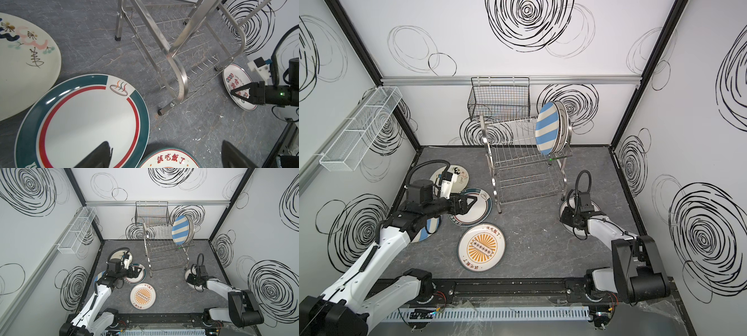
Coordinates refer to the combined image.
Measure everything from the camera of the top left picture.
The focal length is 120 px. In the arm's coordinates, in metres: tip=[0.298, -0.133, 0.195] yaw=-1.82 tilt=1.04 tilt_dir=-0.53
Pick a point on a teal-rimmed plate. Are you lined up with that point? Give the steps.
Teal-rimmed plate: at (85, 121)
Going straight down, the gripper lands at: (126, 148)
Gap right in the picture ~ -0.082 m
Gap up in the picture ~ 0.043 m
Picture right, in the arm's axes = (cos(yaw), sin(yaw)) = (cos(-1.82), sin(-1.82)) = (-0.247, -0.969)
Picture up, in the arm's axes = (-sin(yaw), cos(yaw)) = (0.969, -0.247)
Move = gap right * picture right + gap up * picture up = -0.082 * (-0.247, -0.969) + 0.043 * (0.969, -0.247) = (0.062, 0.069) m
Target = tip + move = (0.298, -0.133) + (0.062, 0.069) = (0.360, -0.064) m
Length of the move = sqrt(0.062**2 + 0.069**2) = 0.093 m
Lined up (within 0.02 m)? 0.093 >= 0.02, so no
